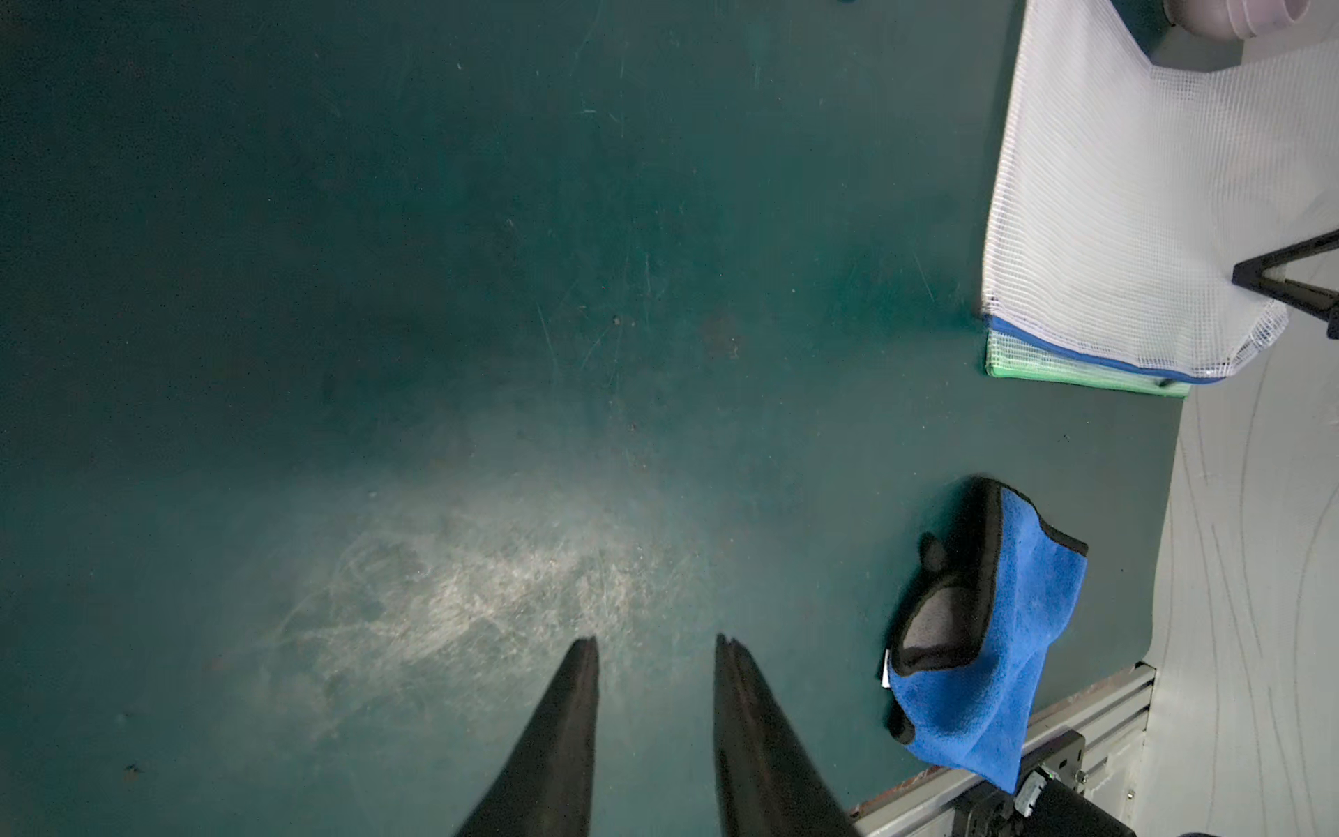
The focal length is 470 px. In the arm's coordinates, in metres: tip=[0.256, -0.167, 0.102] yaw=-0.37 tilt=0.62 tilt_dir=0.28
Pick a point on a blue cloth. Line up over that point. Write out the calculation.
Blue cloth: at (999, 653)
Going straight down, the gripper lands at: (544, 530)
Error right in the picture: about 0.257 m
Error up in the picture: about -0.103 m
Picture right, in the arm's axes = (cos(yaw), sin(yaw)) = (cos(-0.37), sin(-0.37)) = (0.932, -0.362)
Picture up, in the arm's axes = (-sin(yaw), cos(yaw)) = (0.362, 0.932)
Move = error right * picture right + error up * picture up = 0.257 * (0.932, -0.362) + (-0.103) * (0.362, 0.932) = (0.202, -0.189) m
New position = tip + move = (0.256, -0.167) + (0.202, -0.189) = (0.458, -0.356) m
Length of the move = sqrt(0.202^2 + (-0.189)^2) = 0.277 m
Lined up before the move (within 0.02 m)? 0.277 >= 0.02, so no
